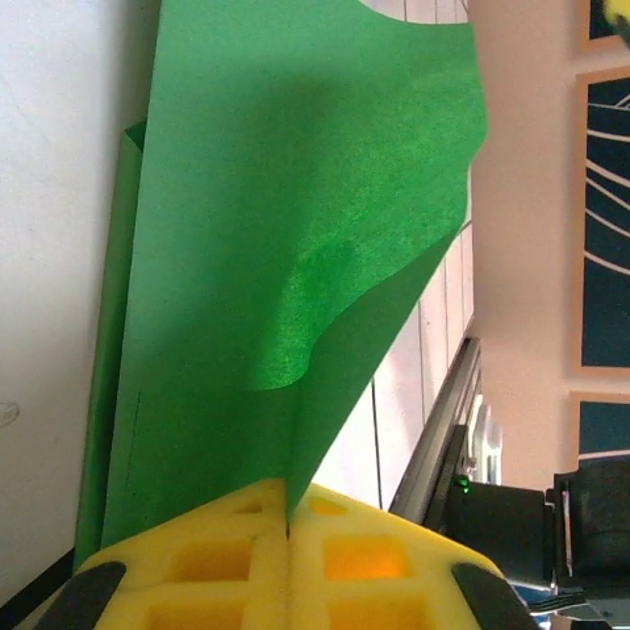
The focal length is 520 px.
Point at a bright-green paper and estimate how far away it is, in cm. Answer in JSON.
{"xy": [317, 130], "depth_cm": 11.3}
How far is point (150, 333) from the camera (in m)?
0.088
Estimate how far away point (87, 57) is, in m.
0.078
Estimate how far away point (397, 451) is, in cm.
26.0
